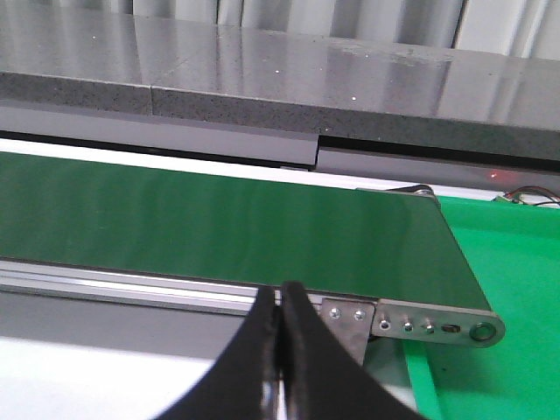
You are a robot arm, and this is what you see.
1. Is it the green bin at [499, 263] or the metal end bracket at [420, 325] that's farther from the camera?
The green bin
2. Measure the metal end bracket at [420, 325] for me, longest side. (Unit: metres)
0.082 m
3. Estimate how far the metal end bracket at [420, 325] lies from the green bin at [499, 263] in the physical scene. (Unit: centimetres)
21.5 cm
